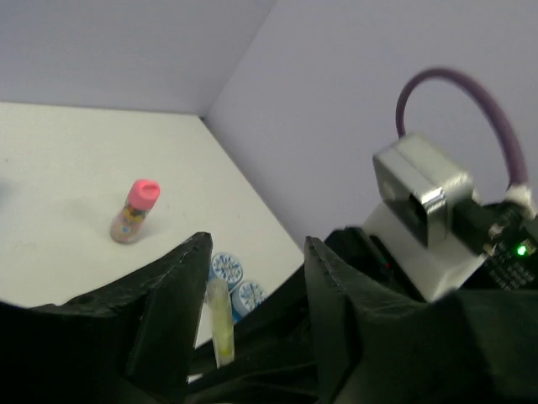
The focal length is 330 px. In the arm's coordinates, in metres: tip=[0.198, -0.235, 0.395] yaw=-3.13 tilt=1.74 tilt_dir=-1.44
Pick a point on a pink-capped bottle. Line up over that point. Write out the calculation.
Pink-capped bottle: pixel (145, 193)
Where the gripper would land: below the image
Error right in the image ≈ -0.043 m
Error up in the image ≈ 0.289 m
Image right, in the arm's axes = (cos(yaw), sin(yaw)) = (cos(-3.13), sin(-3.13)) = (-1.000, -0.012)
Image up, in the arm's axes = (-sin(yaw), cos(yaw)) = (0.012, -1.000)
Move = error right × image right + error up × image up = -0.043 × (-1.000, -0.012) + 0.289 × (0.012, -1.000) = (0.046, -0.288) m
Goal = tip + move = (0.198, -0.235) + (0.046, -0.288) = (0.244, -0.523) m
Distance to move = √(0.046² + (-0.288)²) = 0.292 m
Lined up before moving (within 0.02 m)? 0.292 ≥ 0.02, so no
